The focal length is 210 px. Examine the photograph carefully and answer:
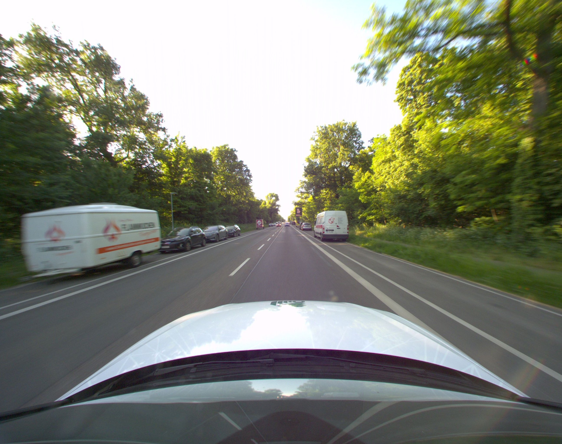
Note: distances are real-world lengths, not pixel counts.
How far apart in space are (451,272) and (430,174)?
11.3 m

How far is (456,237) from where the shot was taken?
1166 centimetres

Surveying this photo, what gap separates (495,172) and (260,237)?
18.0m

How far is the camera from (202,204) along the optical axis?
38228 mm

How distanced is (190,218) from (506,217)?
35811mm

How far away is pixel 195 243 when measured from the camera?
14077mm

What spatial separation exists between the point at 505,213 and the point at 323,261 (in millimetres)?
10220

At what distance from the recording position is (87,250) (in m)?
6.47

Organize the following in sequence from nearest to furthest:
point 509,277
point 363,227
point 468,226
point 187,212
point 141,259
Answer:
point 509,277 → point 141,259 → point 468,226 → point 363,227 → point 187,212

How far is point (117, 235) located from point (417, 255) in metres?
11.4

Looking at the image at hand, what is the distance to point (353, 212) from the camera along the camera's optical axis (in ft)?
94.9

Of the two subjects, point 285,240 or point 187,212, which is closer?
point 285,240

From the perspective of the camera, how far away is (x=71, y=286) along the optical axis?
5.92 meters

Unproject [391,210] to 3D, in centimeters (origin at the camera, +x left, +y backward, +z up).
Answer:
(-971, -1911, 89)

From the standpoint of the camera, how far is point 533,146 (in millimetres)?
8899

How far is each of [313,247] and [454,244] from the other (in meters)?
7.26

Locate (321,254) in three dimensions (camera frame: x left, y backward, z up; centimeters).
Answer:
(-169, -980, -157)

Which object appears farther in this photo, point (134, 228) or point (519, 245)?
point (519, 245)

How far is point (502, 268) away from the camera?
545cm

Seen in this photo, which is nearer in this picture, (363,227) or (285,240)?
(285,240)

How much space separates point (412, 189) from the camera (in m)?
16.5

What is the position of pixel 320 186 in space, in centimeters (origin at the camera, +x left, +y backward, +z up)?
(-820, -4848, 776)

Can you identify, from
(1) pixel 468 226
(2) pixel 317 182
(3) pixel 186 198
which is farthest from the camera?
(2) pixel 317 182
